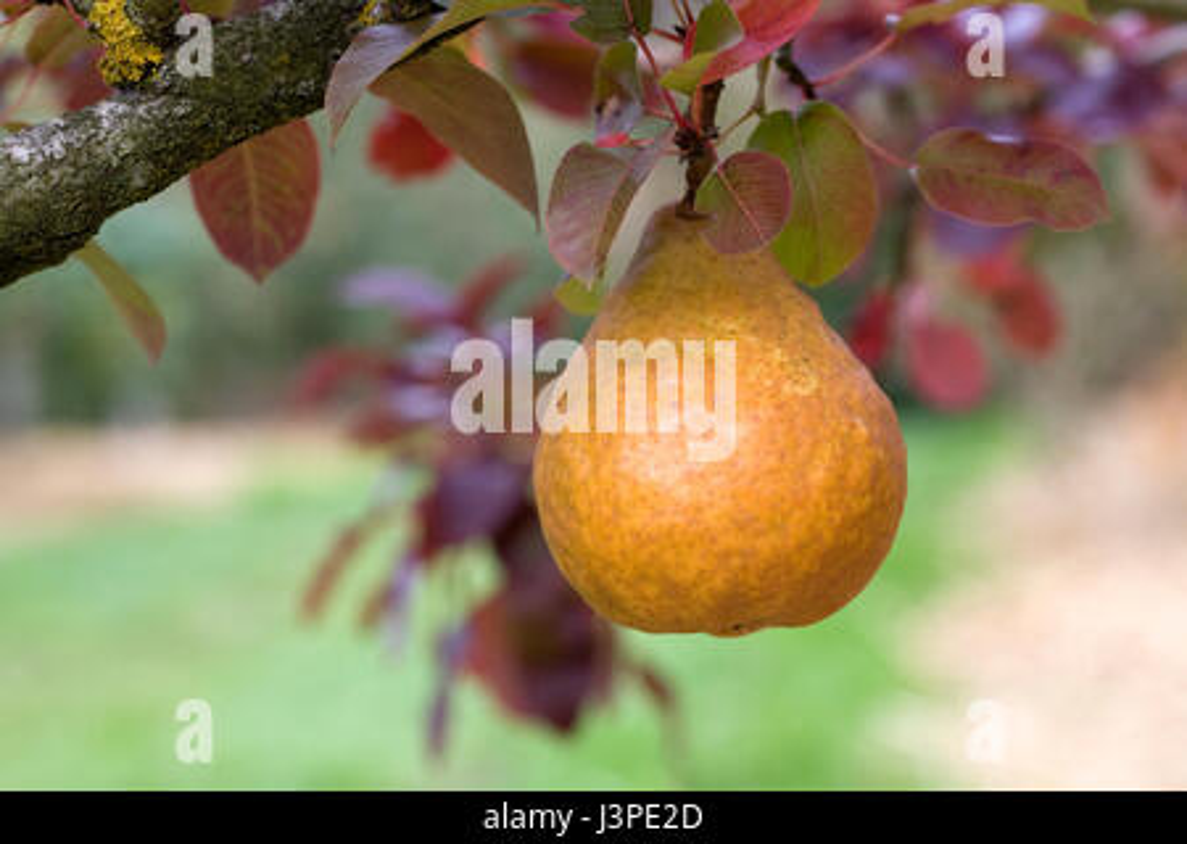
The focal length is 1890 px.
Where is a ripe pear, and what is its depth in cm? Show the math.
Position in the image: (739, 499)
Endpoints: (702, 225), (718, 631)
Span in the image = √((718 − 702)² + (631 − 225)²) = 406 px
True span ≈ 8.9 cm
Distance = focal length × true span / span in the image = 1890 × 8.9 / 406 = 41.4 cm
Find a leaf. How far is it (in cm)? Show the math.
Position in the image: (1008, 180)
Endpoints: (916, 162), (1106, 201)
Span in the image = √((1106 − 916)² + (201 − 162)²) = 194 px
True span ≈ 4.7 cm
Distance = focal length × true span / span in the image = 1890 × 4.7 / 194 = 45.8 cm
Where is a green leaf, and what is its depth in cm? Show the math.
Position in the image: (821, 191)
Endpoints: (811, 104), (832, 278)
Span in the image = √((832 − 811)² + (278 − 104)²) = 175 px
True span ≈ 4.2 cm
Distance = focal length × true span / span in the image = 1890 × 4.2 / 175 = 45.4 cm
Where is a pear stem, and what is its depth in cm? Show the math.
Position in the image: (700, 143)
Endpoints: (687, 217), (710, 83)
Span in the image = √((710 − 687)² + (217 − 83)²) = 136 px
True span ≈ 3.2 cm
Distance = focal length × true span / span in the image = 1890 × 3.2 / 136 = 44.5 cm
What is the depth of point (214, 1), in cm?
45.4
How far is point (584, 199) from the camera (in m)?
0.411
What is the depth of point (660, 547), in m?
0.407
